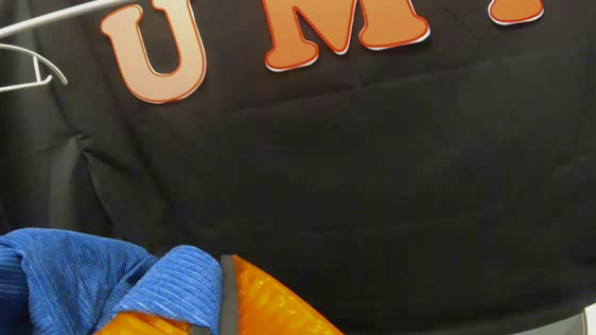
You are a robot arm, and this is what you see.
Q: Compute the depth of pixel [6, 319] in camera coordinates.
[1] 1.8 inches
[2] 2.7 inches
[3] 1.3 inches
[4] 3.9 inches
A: 4
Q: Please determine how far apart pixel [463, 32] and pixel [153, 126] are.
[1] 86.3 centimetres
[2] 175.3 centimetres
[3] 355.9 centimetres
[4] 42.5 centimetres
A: 1
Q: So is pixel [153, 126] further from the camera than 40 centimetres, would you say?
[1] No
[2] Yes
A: 2
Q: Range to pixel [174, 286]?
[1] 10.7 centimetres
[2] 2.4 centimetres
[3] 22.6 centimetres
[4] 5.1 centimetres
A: 1
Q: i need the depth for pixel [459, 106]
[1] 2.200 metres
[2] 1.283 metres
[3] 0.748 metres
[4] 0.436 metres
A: 3
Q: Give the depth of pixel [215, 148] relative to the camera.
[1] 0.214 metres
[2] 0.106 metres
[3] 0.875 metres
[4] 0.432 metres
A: 3
